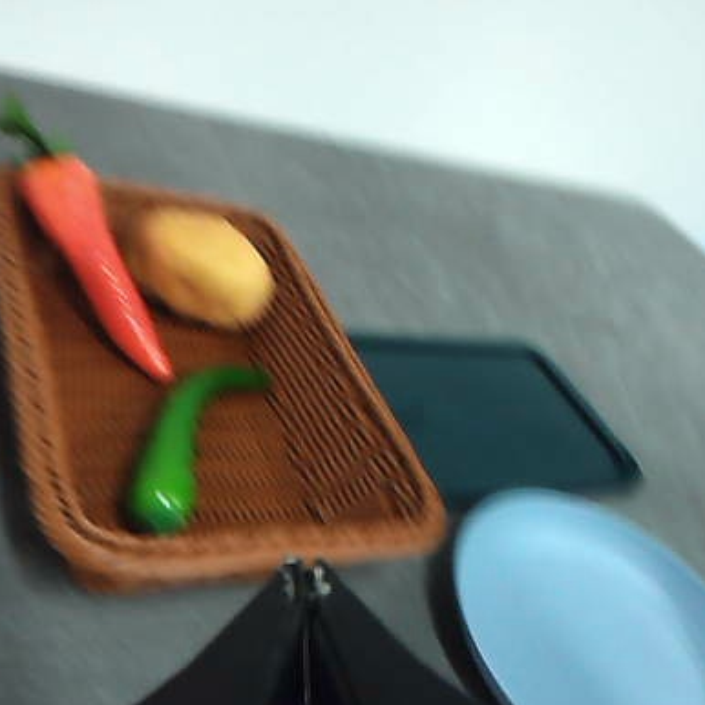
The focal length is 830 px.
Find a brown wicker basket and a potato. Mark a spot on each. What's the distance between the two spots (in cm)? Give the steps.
Brown wicker basket: at (311, 470), depth ~ 45.5 cm
Potato: at (189, 256), depth ~ 47.7 cm
Gap in the image plane ~ 14.1 cm
Depth gap = 47.7 - 45.5 = 2.2 cm
Straight-line distance = sqrt(gap in the image plane**2 + depth gap**2) = sqrt(14.1**2 + 2.2**2) = 14.3 cm
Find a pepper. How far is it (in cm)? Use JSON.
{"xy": [165, 492], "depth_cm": 36.5}
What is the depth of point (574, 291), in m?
0.833
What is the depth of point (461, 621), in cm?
44.3
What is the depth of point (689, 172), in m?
1.171
